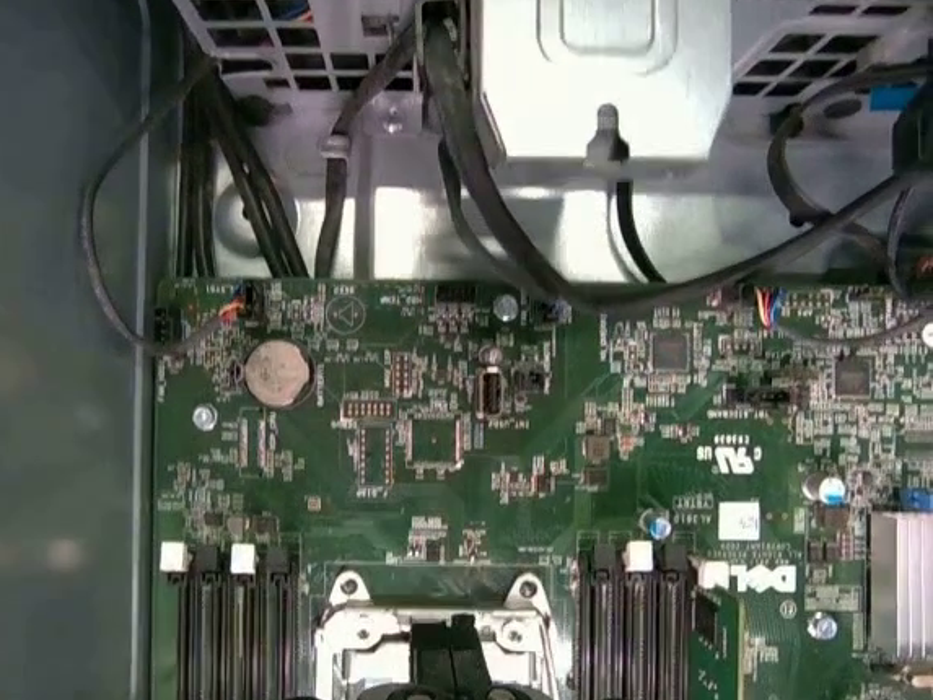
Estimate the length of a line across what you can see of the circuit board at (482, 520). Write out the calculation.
True size ≈ 22.5 cm
Edges: (155, 515), (867, 528)
Apparent size = sqrt((867 - 155)^2 + (528 - 515)^2) = 712 px
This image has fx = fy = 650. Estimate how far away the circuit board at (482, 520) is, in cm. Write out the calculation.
Depth = focal length * true size / apparent size = 650 * 22.5 / 712 = 20.5 cm
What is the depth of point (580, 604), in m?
0.200
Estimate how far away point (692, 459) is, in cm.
20.2
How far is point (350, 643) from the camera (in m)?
0.196
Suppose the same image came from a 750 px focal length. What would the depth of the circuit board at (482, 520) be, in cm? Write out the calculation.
Depth = focal length * true size / apparent size = 750 * 22.5 / 712 = 23.7 cm
